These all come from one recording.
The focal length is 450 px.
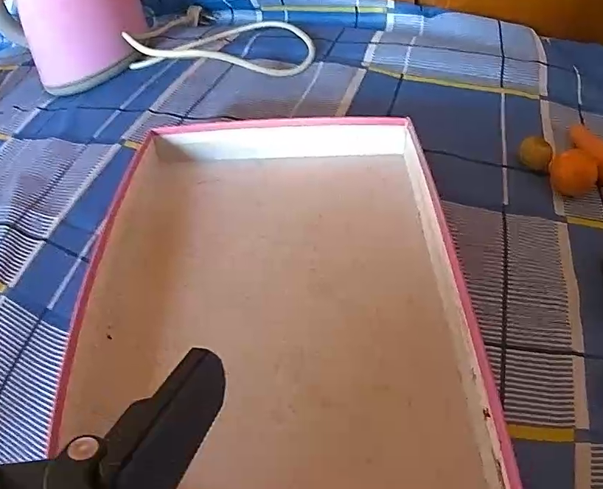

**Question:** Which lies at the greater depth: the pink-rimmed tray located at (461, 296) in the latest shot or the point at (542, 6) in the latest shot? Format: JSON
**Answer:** {"estimate": "point at (542, 6) in the latest shot"}

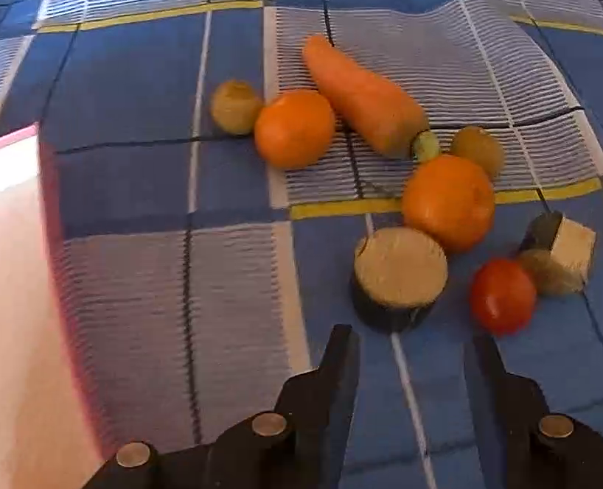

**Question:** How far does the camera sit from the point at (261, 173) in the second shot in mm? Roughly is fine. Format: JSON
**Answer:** {"estimate_mm": 209}

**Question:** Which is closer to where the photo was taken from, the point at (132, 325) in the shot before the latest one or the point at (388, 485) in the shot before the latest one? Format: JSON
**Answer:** {"estimate": "point at (388, 485) in the shot before the latest one"}

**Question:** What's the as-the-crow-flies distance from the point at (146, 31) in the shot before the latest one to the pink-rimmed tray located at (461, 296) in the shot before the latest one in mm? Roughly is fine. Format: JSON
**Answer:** {"estimate_mm": 469}

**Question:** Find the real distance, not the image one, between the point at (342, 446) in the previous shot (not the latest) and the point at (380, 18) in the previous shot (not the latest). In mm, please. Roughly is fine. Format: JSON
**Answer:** {"estimate_mm": 468}

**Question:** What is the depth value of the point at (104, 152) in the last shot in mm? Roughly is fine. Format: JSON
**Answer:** {"estimate_mm": 211}

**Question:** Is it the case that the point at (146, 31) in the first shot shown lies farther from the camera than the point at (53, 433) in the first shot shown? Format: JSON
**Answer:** {"estimate": true}

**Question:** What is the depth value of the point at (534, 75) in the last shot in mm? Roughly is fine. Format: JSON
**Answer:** {"estimate_mm": 227}

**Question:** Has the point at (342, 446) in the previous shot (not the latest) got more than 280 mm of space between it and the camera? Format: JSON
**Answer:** {"estimate": false}

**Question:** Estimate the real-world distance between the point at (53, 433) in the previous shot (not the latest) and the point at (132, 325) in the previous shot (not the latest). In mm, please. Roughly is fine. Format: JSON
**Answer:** {"estimate_mm": 81}

